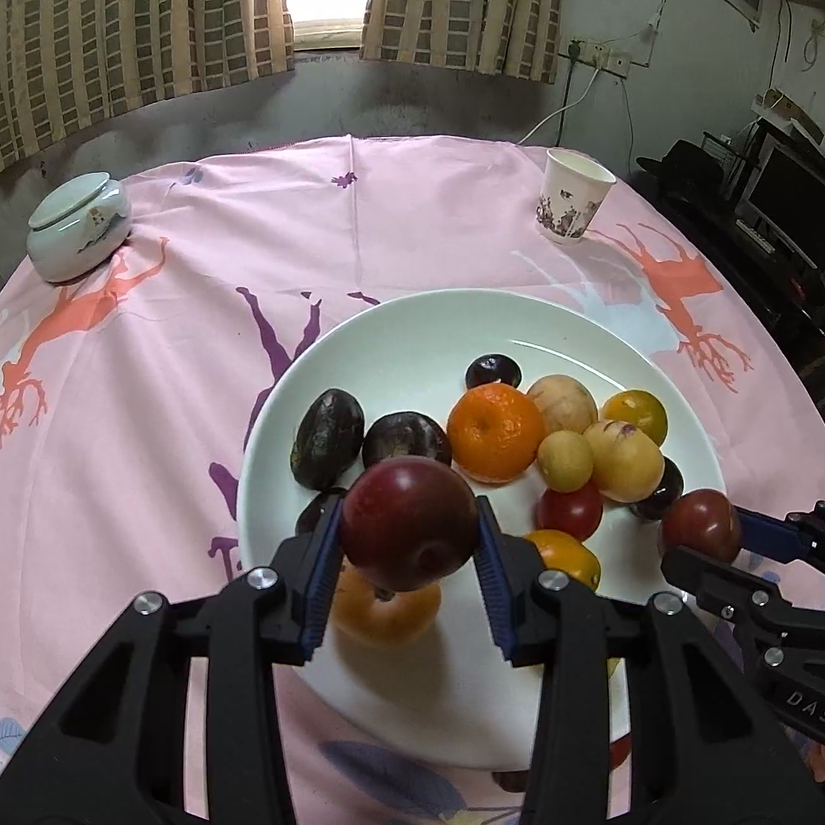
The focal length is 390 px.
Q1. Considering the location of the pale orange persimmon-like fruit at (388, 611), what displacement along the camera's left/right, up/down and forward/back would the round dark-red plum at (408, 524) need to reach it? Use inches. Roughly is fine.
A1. 0 inches left; 2 inches down; 1 inch forward.

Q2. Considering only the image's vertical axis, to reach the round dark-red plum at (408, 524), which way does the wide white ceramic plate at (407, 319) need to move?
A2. Down.

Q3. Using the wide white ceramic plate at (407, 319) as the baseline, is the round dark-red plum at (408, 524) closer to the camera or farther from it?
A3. Closer.

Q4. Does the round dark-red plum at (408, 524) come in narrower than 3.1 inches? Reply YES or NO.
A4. YES.

